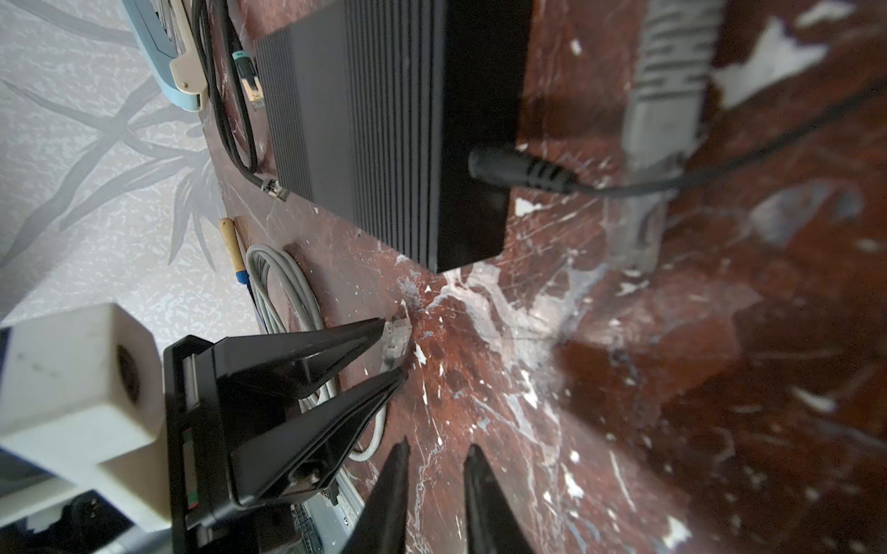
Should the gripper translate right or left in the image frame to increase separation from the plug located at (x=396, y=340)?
Right
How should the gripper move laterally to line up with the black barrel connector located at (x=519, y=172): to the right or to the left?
Right
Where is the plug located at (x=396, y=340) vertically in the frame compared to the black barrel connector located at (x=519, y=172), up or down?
Down
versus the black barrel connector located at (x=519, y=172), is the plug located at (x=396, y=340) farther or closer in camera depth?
Farther
